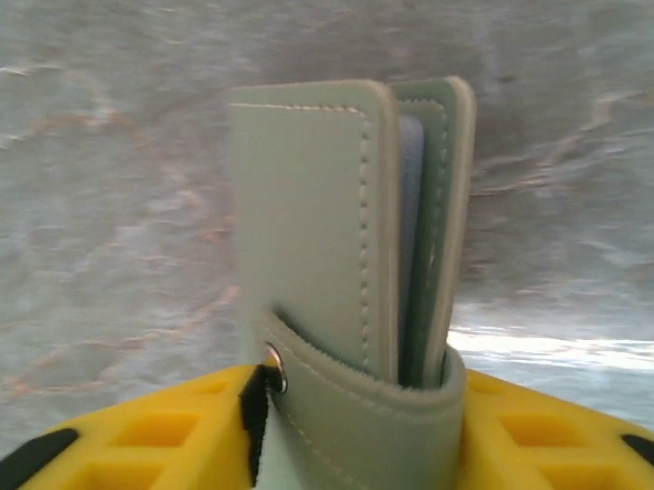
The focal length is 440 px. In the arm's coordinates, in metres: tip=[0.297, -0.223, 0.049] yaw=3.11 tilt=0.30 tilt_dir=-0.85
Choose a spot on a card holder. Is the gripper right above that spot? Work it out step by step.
Card holder: at (324, 233)
Spot straight below the gripper: (346, 386)
Gap right in the image ≈ -0.002 m
Gap up in the image ≈ 0.035 m
Image right, in the arm's axes = (cos(yaw), sin(yaw)) = (cos(3.11), sin(3.11)) = (-1.000, 0.032)
Image up, in the arm's axes = (-sin(yaw), cos(yaw)) = (-0.032, -1.000)
Move = gap right · image right + gap up · image up = -0.002 · (-1.000, 0.032) + 0.035 · (-0.032, -1.000) = (0.001, -0.035) m
Goal = tip + move = (0.297, -0.223) + (0.001, -0.035) = (0.298, -0.258) m
Distance to move = √(0.001² + (-0.035)²) = 0.035 m
Lined up (within 0.02 m)? 0.035 ≥ 0.02, so no
